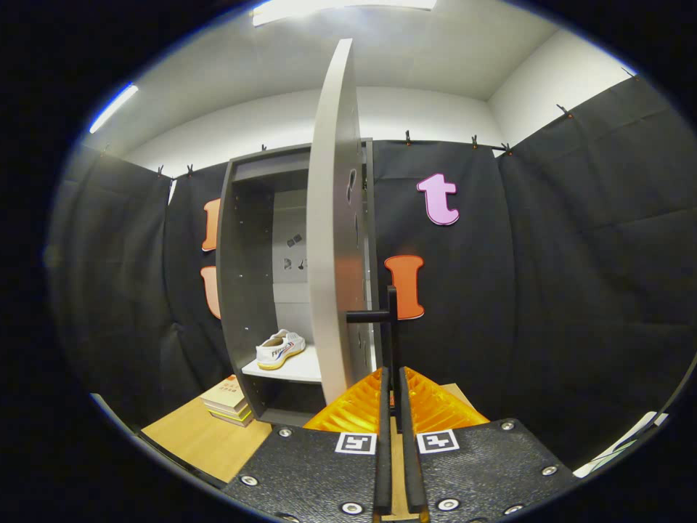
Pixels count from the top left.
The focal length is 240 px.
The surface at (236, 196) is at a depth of 56 cm.
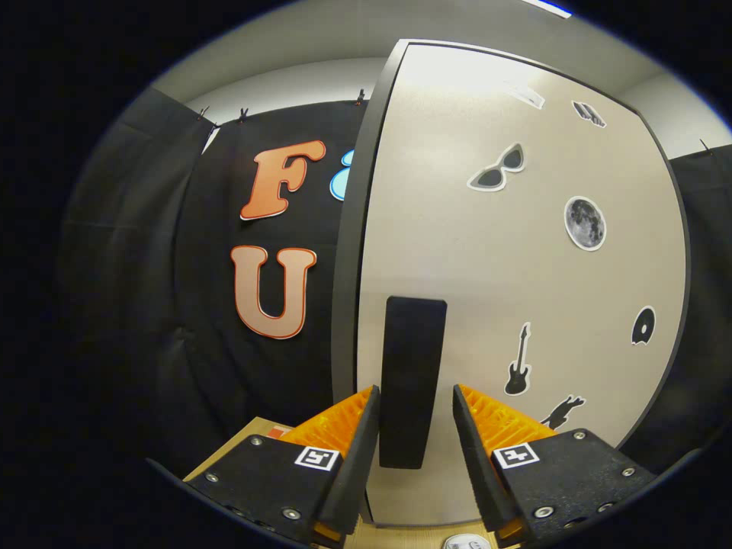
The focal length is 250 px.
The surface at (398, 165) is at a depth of 15 cm.
